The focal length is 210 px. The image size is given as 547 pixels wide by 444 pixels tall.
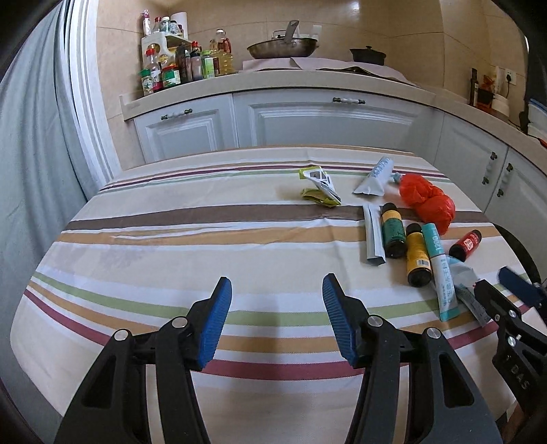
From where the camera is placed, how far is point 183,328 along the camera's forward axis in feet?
0.23

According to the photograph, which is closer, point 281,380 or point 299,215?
point 281,380

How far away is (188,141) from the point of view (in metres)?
0.67

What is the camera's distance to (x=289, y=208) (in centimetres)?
24.8

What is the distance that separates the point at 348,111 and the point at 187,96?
21.85 inches

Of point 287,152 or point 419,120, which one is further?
point 419,120

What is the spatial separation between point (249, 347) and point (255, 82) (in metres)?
0.69

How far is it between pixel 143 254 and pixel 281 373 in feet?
0.61

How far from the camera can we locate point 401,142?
0.70 m

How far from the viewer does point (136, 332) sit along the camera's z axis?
12.8 cm

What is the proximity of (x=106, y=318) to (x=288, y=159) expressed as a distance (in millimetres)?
365

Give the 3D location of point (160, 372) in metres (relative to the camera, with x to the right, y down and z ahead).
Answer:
(-0.036, 0.047, 0.047)

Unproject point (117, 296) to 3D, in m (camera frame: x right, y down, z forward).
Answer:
(-0.154, 0.071, 0.155)

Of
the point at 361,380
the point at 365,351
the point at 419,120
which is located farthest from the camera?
the point at 419,120

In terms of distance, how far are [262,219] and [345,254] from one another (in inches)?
3.88

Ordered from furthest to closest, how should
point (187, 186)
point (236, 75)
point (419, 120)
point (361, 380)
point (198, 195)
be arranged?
point (419, 120)
point (236, 75)
point (187, 186)
point (198, 195)
point (361, 380)

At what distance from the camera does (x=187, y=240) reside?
21.4 centimetres

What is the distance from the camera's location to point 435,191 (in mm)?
197

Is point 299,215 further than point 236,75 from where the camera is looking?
No

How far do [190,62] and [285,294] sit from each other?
0.83 m

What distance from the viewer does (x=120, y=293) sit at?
0.16m

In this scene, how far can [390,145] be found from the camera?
28.18 inches

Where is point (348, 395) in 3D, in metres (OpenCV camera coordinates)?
(0.047, 0.109, 0.091)
